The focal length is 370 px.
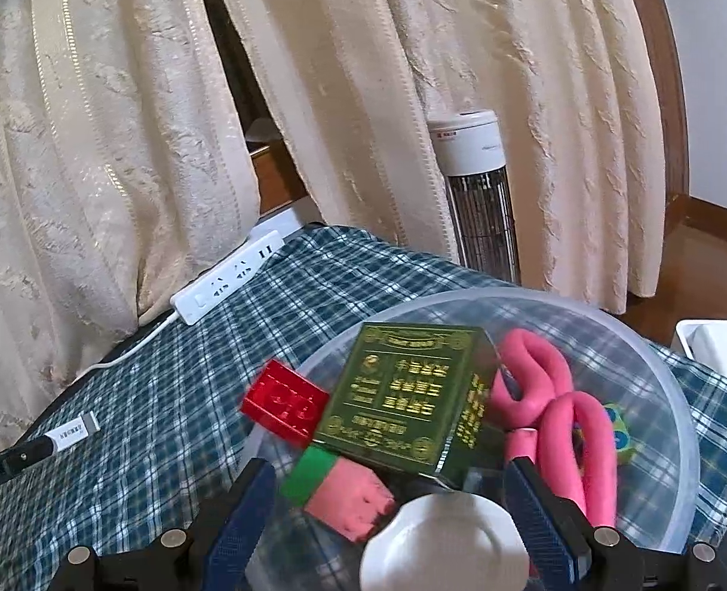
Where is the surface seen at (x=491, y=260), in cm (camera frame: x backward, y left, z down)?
(-65.2, -23.4, -6.9)

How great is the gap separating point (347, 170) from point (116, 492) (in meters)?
0.554

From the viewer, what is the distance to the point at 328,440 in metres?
0.155

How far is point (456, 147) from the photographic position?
1.766ft

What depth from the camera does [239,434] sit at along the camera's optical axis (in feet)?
0.801

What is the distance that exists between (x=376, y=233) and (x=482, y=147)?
0.771ft

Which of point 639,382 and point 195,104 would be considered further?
point 195,104

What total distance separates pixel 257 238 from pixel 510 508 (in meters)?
0.500

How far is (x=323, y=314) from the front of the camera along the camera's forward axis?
0.341 meters

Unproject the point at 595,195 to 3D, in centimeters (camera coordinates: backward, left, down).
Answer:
(-90.1, -66.0, -32.4)

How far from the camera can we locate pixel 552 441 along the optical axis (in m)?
0.124

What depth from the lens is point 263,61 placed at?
0.481 m

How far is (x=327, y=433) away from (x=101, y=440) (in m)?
0.335

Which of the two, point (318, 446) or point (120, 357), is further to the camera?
point (120, 357)

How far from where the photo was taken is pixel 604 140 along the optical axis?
82.6cm

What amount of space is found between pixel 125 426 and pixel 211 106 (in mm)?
395

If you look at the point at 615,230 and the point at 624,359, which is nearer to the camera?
the point at 624,359

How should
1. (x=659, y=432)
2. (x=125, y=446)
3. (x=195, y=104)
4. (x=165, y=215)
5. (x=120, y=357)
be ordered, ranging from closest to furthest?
(x=659, y=432) → (x=125, y=446) → (x=195, y=104) → (x=120, y=357) → (x=165, y=215)

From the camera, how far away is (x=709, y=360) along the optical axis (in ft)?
0.918

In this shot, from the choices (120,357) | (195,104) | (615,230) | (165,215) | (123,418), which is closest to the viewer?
(123,418)

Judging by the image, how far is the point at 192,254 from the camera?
441mm

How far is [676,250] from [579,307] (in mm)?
1940

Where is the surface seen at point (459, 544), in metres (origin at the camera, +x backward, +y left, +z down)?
(-0.113, -0.036, 0.093)
